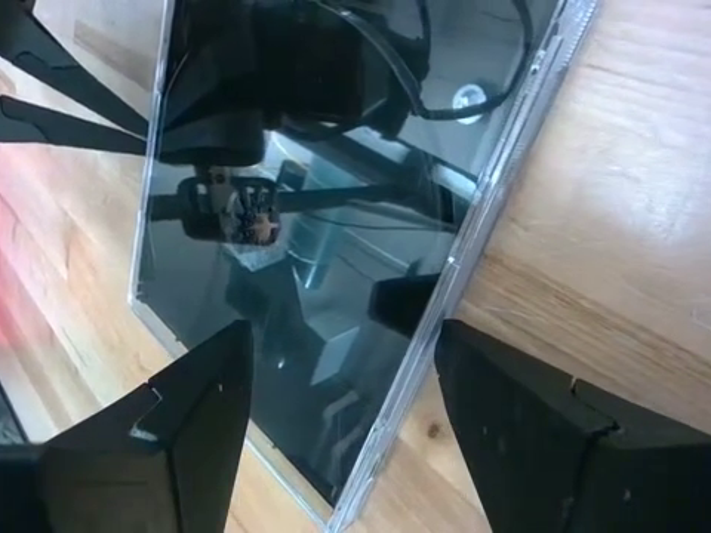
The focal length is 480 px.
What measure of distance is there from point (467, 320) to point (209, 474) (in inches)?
2.59

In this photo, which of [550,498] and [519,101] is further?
[519,101]

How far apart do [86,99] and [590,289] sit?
18.0 centimetres

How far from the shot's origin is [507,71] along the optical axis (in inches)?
3.94

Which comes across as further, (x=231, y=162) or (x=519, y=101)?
(x=231, y=162)

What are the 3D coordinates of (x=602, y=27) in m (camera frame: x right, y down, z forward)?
(0.043, -0.042, 0.089)

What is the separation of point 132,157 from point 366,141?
0.131 meters

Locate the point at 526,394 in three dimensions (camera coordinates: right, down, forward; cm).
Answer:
(2.5, 1.9, 7.3)

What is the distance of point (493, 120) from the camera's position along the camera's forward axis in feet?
0.339

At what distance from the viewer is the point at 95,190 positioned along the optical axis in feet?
0.770

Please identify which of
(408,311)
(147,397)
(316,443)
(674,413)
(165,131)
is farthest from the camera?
(165,131)

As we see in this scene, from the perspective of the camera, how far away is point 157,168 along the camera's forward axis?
7.24 inches

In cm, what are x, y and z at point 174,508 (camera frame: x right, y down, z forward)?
(-2.3, 3.1, 5.9)

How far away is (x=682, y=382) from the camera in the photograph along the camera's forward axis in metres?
0.089

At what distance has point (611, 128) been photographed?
9.0 centimetres

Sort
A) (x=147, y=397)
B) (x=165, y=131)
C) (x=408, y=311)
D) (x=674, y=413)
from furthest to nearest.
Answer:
(x=165, y=131), (x=408, y=311), (x=674, y=413), (x=147, y=397)

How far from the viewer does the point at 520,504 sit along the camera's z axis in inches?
3.01

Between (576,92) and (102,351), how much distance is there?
0.260 m

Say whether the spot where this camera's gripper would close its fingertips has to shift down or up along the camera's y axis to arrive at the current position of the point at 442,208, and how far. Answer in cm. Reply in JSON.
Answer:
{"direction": "up", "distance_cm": 3.1}

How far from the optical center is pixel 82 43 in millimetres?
221

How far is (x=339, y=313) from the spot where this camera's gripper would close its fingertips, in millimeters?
27

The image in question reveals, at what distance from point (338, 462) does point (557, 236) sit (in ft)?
0.297

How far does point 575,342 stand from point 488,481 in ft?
0.108

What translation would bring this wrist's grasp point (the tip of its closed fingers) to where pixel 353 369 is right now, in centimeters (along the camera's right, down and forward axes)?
(-0.1, 1.1, 2.6)

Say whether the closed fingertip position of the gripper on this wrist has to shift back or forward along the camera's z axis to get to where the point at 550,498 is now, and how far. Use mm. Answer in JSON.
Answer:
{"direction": "back", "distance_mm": 40}

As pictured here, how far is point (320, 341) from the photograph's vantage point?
0.142 m

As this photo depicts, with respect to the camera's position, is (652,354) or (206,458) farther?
(652,354)
